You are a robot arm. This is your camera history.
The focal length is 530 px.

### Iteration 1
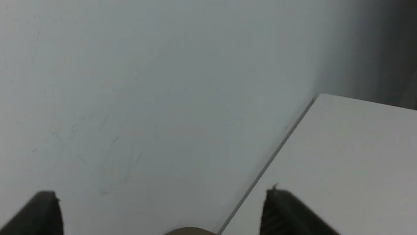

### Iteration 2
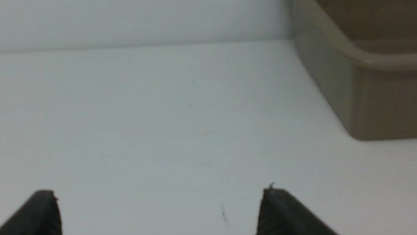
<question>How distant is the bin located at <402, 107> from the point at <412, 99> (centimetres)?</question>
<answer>1.0 centimeters</answer>
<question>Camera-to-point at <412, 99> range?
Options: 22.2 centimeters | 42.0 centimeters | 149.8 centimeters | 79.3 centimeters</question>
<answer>42.0 centimeters</answer>
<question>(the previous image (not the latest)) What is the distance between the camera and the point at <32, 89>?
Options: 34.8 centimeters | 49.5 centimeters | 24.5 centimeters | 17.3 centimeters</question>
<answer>34.8 centimeters</answer>
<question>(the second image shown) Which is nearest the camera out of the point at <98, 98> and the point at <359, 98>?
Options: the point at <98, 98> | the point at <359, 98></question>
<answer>the point at <359, 98></answer>
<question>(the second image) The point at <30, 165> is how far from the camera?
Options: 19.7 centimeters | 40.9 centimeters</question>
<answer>40.9 centimeters</answer>
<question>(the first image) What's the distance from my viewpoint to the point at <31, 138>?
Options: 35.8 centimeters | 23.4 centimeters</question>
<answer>35.8 centimeters</answer>
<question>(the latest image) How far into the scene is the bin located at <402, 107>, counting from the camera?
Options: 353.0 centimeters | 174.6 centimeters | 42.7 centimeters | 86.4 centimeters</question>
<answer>42.7 centimeters</answer>
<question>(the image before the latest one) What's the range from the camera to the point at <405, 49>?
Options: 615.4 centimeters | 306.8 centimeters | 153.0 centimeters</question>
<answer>153.0 centimeters</answer>
